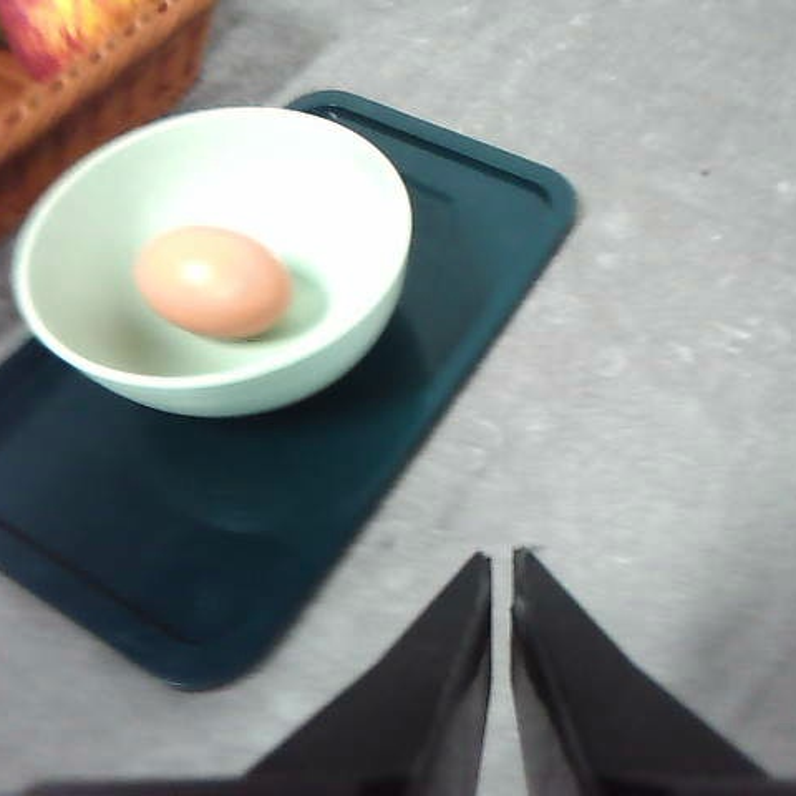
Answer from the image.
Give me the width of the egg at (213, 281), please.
4.0 centimeters, roughly.
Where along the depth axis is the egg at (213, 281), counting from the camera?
27.2 centimeters, roughly.
